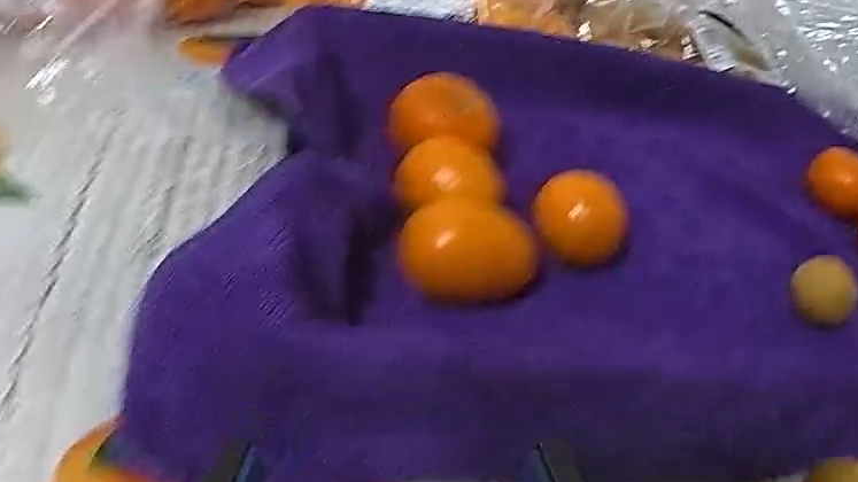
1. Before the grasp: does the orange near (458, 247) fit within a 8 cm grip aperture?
yes
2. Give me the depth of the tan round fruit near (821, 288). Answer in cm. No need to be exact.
23 cm
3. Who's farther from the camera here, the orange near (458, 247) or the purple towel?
the orange
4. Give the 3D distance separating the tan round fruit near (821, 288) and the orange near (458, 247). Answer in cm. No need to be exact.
14 cm
